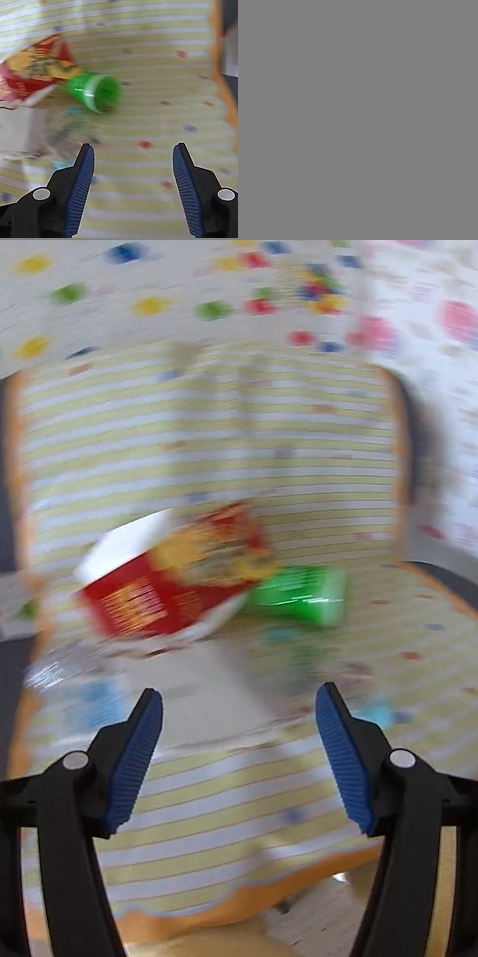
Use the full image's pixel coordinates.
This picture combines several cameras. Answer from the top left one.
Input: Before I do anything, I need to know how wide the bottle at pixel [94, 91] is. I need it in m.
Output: 0.088 meters
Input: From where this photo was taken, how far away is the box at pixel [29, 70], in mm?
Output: 399 millimeters
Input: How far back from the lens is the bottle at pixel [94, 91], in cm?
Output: 37.1 centimeters
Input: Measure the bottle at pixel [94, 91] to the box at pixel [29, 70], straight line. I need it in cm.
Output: 13.9 centimeters
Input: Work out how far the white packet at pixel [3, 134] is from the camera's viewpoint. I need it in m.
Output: 0.345 meters
